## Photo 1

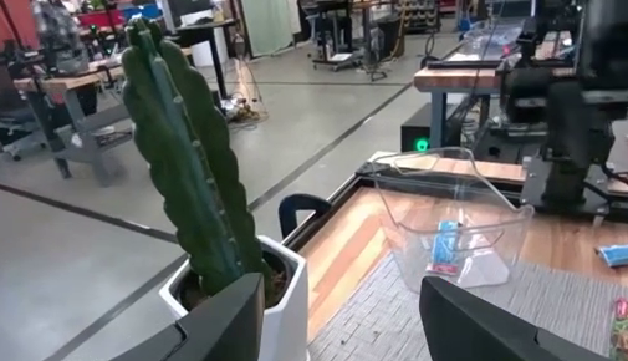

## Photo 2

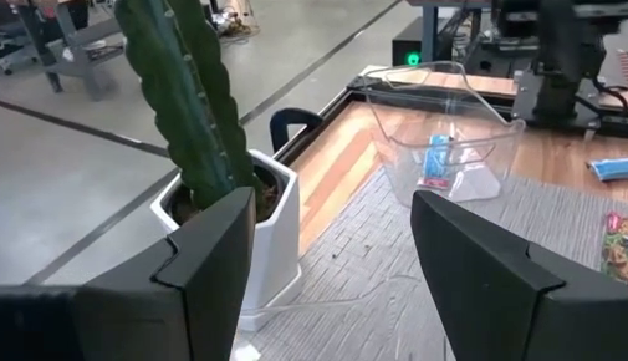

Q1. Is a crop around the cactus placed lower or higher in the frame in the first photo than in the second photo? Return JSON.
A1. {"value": "lower"}

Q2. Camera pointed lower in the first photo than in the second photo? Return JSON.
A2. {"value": "no"}

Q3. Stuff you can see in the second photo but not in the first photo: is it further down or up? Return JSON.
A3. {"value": "down"}

